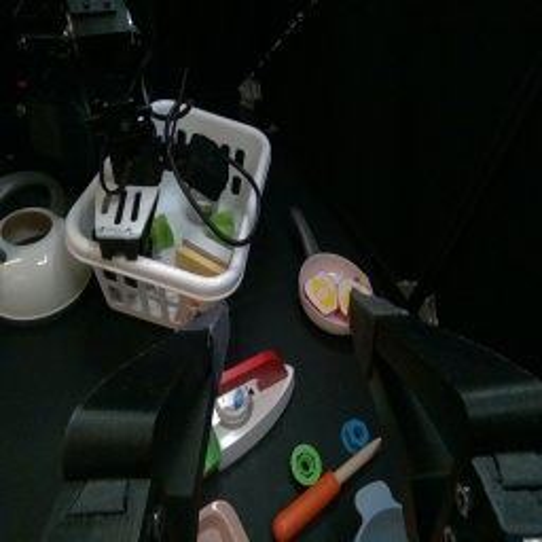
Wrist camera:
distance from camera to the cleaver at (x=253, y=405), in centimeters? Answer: 37.1cm
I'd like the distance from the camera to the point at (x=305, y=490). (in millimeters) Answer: 358mm
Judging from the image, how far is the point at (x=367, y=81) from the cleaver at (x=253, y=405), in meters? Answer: 0.438m
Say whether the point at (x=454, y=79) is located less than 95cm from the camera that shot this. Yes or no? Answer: yes
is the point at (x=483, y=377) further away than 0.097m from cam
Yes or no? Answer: no
